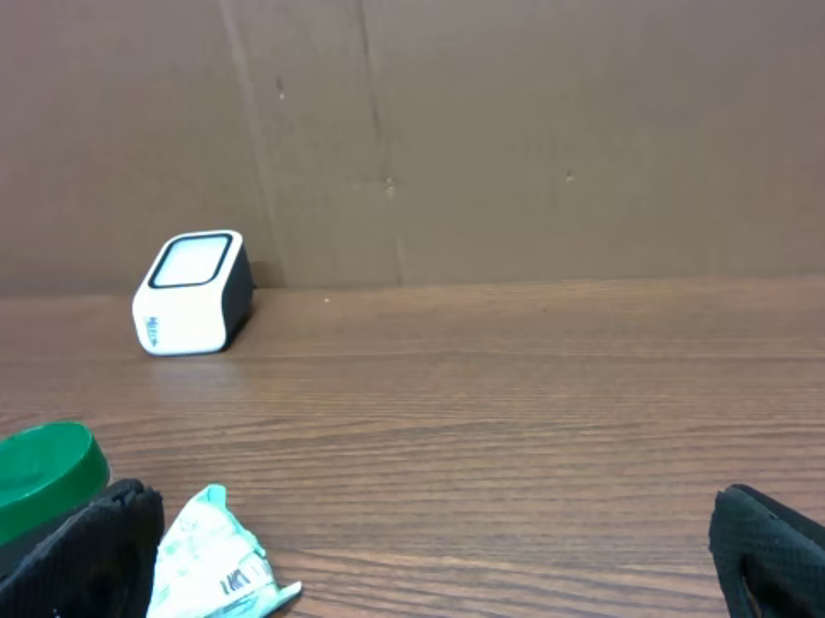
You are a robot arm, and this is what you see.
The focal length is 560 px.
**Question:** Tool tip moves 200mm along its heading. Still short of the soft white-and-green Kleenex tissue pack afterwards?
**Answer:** No

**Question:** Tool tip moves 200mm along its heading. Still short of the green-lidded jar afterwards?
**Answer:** No

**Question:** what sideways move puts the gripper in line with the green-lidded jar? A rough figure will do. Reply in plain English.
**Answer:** In the left-right direction, the green-lidded jar is displaced from the claw by 204mm to the left.

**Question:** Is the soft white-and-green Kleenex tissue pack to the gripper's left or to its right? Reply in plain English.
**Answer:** Compared with the jaws, the soft white-and-green Kleenex tissue pack is off to the left.

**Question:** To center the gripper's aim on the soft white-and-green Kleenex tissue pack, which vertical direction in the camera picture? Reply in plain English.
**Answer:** In image space, the end effector points at the soft white-and-green Kleenex tissue pack after moving down.

